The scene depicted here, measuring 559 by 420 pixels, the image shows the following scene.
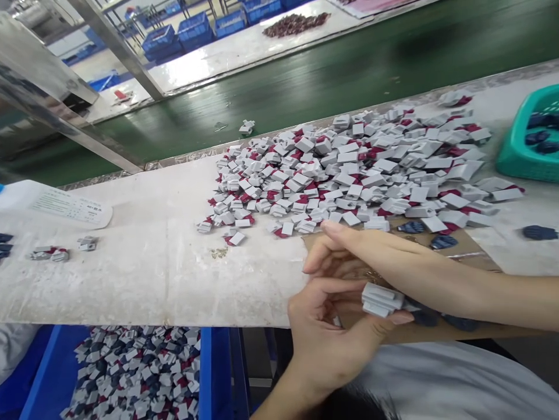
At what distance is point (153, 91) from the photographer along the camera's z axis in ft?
1.81

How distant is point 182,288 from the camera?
0.26 meters

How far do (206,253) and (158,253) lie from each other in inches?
3.74

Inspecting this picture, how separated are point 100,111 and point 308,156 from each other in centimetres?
100.1

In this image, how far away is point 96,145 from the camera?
0.30 meters

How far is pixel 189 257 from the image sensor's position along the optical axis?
27.9cm

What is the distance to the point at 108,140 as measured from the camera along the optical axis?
31.4 cm

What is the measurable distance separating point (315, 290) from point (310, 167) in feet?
0.66

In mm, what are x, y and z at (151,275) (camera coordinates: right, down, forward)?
(-215, 147, 269)

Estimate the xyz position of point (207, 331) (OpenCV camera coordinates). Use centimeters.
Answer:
(-13.6, 30.7, 32.2)

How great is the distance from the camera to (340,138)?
28.8cm

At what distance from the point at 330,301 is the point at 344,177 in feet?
0.65

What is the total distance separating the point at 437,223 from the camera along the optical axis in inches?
10.09

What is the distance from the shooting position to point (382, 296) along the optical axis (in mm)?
140

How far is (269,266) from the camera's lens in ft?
0.86

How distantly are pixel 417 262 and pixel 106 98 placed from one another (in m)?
1.33

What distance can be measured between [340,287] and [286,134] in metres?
0.29

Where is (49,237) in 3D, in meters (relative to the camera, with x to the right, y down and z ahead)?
(-0.554, 0.087, 0.337)
